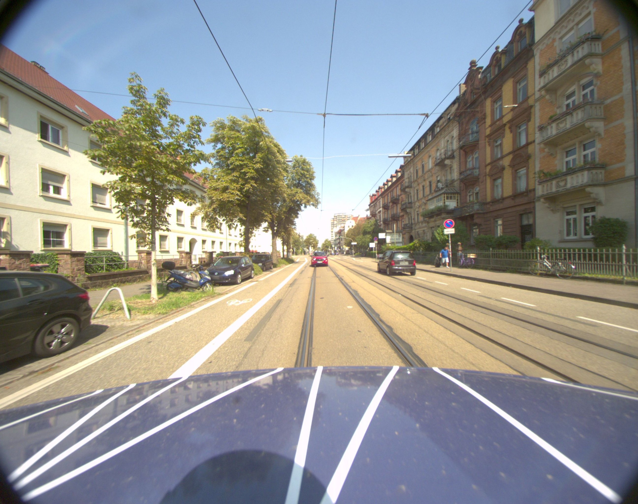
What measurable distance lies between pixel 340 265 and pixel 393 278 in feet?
36.2

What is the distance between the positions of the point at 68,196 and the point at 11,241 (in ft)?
12.6

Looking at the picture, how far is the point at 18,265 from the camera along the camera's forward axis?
6878 millimetres

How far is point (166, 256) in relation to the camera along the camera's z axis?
22.5 meters

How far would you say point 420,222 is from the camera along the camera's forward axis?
36.7 m

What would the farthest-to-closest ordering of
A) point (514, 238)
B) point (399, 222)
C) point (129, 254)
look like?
point (399, 222) → point (129, 254) → point (514, 238)

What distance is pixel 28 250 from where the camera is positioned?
11.8 m

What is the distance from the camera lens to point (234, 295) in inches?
374

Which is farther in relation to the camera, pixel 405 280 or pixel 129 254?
pixel 129 254

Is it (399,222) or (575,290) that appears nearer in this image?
(575,290)

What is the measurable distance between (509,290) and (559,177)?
11840 millimetres

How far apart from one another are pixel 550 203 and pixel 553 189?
1194 millimetres

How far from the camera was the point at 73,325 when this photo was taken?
4.07 m

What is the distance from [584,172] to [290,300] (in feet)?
61.0

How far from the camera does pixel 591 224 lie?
12699 mm

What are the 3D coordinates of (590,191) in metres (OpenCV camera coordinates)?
(15.76, -3.65, 13.06)

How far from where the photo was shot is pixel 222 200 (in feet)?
43.7

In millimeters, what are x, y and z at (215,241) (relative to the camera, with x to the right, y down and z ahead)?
(-15677, -1919, 33428)

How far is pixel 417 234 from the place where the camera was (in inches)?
1483

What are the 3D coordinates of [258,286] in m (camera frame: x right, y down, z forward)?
(-3.27, 1.67, 11.90)

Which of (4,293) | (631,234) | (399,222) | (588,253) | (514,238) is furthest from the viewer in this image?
(399,222)

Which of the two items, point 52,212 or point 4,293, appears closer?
point 4,293

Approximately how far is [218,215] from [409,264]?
1337 cm
